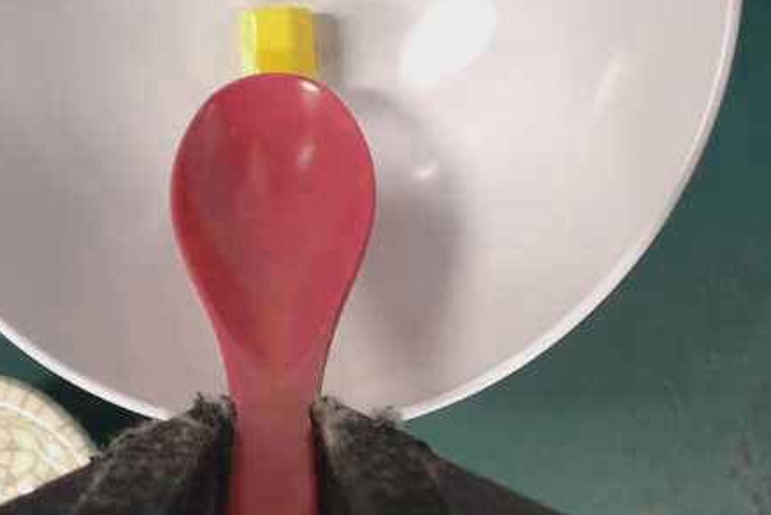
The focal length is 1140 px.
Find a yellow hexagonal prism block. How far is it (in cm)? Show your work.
Location: (278, 39)
Edges: (243, 42), (317, 42)
Span in the image = 317 − 243 = 74 px
True span ≈ 1.5 cm
Depth = focal length × true span / span in the image = 1140 × 1.5 / 74 = 23.1 cm
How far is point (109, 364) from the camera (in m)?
0.21
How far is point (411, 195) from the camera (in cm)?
22.9
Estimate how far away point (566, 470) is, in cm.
26.1
